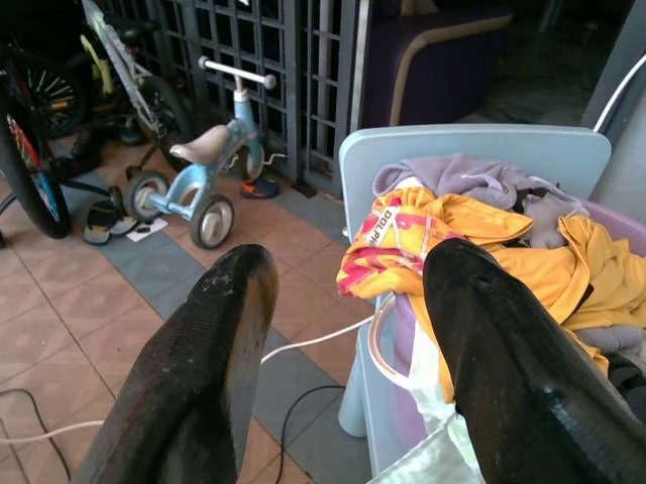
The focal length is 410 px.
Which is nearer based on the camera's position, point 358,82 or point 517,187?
point 517,187

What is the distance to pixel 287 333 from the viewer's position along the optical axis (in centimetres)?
105.6

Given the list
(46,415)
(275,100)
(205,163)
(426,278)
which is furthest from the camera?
(275,100)

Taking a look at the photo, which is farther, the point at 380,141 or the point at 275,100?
the point at 275,100

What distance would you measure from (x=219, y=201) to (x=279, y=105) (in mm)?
452

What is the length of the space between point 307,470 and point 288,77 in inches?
44.84

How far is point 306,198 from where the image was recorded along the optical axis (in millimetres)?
1493

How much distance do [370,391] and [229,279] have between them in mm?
621

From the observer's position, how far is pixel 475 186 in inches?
16.74

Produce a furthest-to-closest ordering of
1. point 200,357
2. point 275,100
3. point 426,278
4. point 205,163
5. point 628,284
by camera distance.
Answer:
point 275,100 → point 205,163 → point 628,284 → point 426,278 → point 200,357

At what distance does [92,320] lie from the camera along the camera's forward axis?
107.2 cm

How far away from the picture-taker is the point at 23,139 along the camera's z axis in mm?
1216

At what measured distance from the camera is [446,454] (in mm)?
338

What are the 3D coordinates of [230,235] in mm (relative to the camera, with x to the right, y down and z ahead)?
(-313, -21, 1328)

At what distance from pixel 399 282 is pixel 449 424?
0.387ft

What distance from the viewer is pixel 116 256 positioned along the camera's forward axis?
4.090 feet

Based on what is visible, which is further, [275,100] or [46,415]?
[275,100]

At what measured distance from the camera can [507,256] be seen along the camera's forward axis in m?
0.340

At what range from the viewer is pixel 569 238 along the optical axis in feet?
1.187

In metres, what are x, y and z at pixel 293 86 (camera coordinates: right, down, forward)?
(-0.113, -0.516, 1.353)

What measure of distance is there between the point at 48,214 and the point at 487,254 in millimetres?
1333

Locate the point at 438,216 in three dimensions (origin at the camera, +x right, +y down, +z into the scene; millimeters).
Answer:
(96, -22, 353)

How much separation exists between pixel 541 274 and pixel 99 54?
195.9 cm
